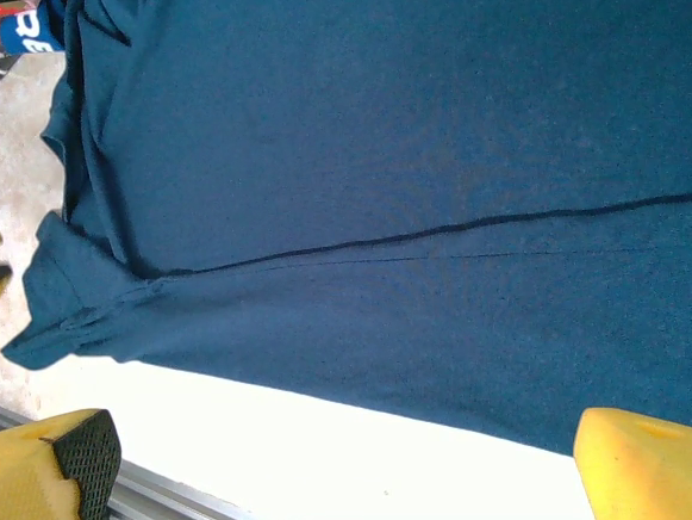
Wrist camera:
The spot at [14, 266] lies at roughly 22.5 inches from the camera.
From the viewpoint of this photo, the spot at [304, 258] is 12.2 inches away.
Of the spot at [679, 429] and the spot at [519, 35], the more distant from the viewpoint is the spot at [519, 35].
